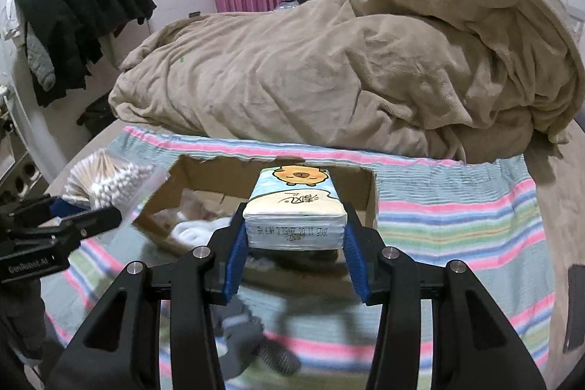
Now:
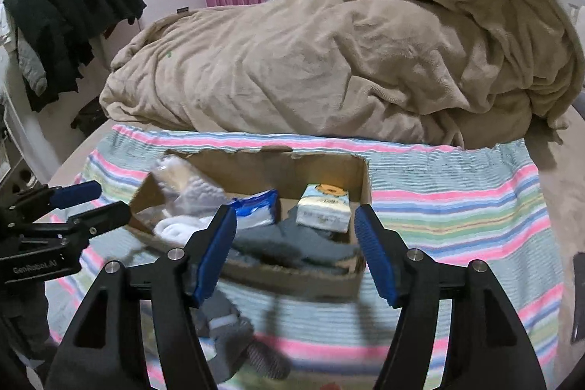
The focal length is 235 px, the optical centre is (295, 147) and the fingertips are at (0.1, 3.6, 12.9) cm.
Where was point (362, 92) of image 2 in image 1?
[372, 107]
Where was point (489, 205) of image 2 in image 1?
[487, 217]
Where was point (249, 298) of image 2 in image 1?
[261, 299]
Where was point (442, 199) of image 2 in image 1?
[443, 211]
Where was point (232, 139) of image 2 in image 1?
[244, 147]
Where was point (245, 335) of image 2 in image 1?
[256, 334]
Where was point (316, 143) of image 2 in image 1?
[326, 153]
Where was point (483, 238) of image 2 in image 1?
[480, 248]
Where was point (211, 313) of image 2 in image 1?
[224, 312]
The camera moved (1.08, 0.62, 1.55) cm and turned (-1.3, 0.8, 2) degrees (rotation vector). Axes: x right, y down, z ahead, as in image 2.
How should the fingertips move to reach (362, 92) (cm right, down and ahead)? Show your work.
In image 1: (372, 107)
Lens distortion: small
Without the rotation = (372, 107) rotated by (1.3, -0.8, -2) degrees = (367, 99)
Parallax in y = 99 - 92 = 7 px, too small to triangulate
Depth: about 30.2 cm
Right of the camera: about 9.1 cm
Down from the camera: about -7.3 cm
From the fingertips = (right, down, depth) - fingertips = (9.1, -7.3, 30.2) - (0.1, 3.6, 12.9) = (9.0, -10.9, 17.3) cm
Between the fingers? no
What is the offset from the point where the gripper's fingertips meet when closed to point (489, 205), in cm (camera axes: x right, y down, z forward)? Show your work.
In image 1: (487, 217)
Lens distortion: too large to triangulate
Depth: about 21.6 cm
Right of the camera: about 24.7 cm
Down from the camera: about 7.4 cm
From the fingertips = (right, down, depth) - fingertips = (24.7, 7.4, 21.6) - (0.1, 3.6, 12.9) = (24.6, 3.8, 8.7) cm
Between the fingers? no
